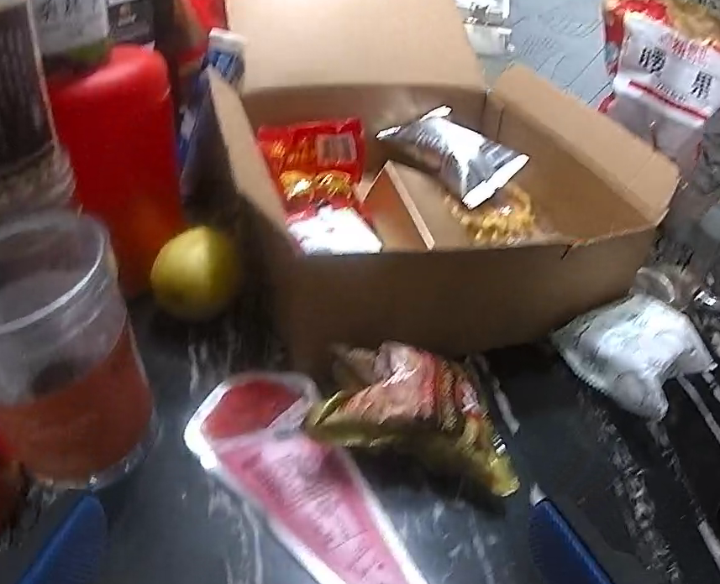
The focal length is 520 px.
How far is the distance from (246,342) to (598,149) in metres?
0.283

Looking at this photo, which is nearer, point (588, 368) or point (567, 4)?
point (588, 368)

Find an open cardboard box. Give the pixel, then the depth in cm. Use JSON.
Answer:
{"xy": [440, 282], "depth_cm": 25.3}

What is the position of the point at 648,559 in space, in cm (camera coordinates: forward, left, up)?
(20.8, -15.1, -13.0)

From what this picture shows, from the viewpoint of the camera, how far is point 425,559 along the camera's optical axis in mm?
206

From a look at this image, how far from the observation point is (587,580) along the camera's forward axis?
0.255 feet

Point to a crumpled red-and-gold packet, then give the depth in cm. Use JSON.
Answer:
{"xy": [415, 416], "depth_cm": 21.6}

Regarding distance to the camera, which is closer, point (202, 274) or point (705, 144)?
point (202, 274)

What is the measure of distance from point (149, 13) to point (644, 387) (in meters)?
0.419

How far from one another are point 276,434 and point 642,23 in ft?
1.573

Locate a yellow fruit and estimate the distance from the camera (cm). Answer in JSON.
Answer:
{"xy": [195, 269], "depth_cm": 27.8}

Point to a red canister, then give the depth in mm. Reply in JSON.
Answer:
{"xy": [115, 139], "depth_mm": 248}

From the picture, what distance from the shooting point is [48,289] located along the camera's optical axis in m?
0.201

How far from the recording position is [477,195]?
37.6cm

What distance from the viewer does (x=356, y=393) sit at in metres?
0.219

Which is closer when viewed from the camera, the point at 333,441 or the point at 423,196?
the point at 333,441

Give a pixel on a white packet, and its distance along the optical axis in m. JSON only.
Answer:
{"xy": [633, 357], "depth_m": 0.262}

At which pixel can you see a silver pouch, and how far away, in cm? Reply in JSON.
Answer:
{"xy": [449, 152], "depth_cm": 38.8}

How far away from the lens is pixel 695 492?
0.239 meters

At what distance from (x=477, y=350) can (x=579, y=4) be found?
0.801 metres

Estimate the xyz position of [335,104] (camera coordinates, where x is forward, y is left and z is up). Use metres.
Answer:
(0.422, 0.018, 0.161)

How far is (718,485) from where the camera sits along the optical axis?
243 millimetres

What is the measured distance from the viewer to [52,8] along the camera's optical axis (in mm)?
194
